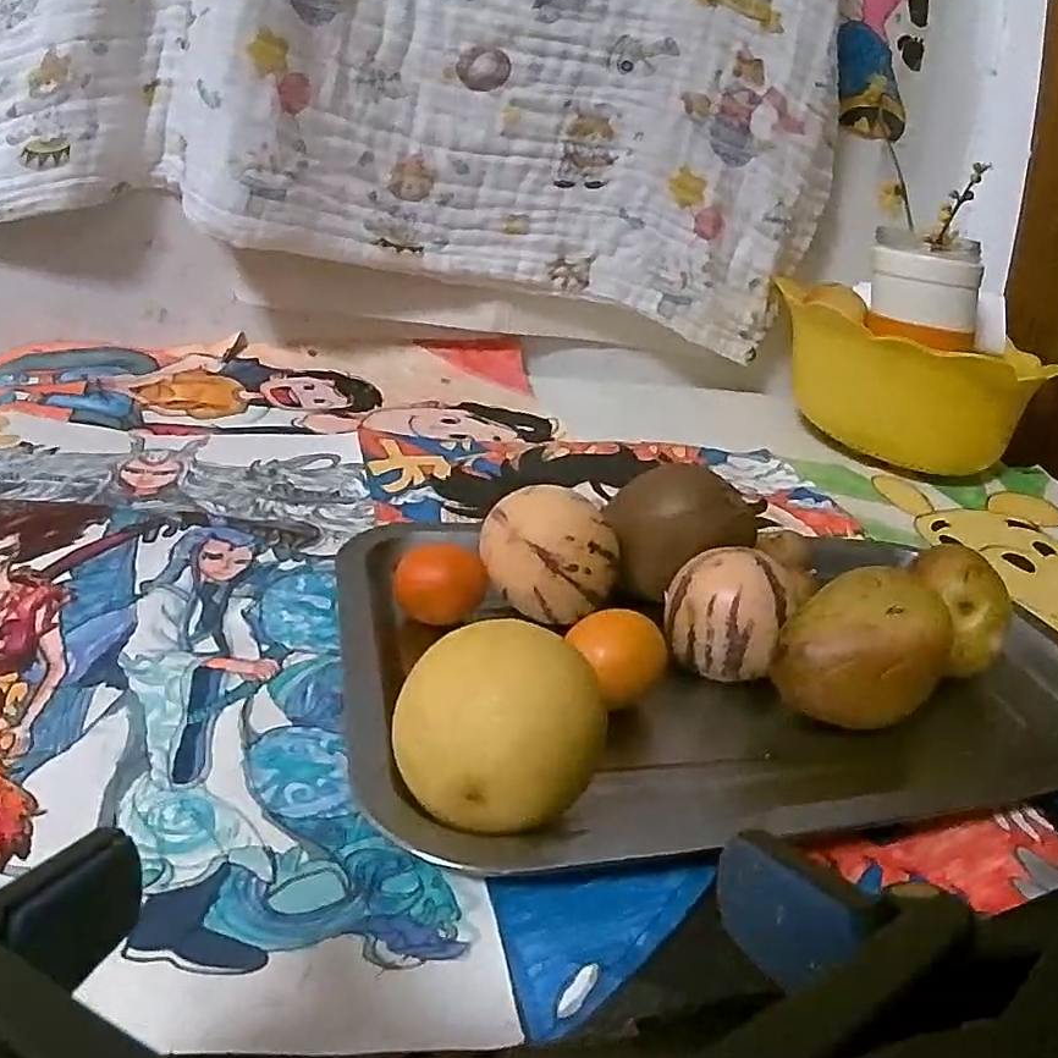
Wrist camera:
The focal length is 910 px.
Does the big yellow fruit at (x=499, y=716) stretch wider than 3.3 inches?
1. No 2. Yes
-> 1. No
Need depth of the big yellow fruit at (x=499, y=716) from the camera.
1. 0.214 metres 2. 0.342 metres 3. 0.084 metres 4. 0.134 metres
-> 1. 0.214 metres
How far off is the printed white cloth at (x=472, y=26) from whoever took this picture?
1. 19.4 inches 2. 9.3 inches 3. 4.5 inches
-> 1. 19.4 inches
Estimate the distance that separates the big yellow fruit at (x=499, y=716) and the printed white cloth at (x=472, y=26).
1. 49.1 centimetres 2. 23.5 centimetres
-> 1. 49.1 centimetres
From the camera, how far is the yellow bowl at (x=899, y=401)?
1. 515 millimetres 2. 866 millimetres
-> 1. 515 millimetres
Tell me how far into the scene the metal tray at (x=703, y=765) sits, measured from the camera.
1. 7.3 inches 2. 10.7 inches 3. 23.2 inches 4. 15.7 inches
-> 2. 10.7 inches
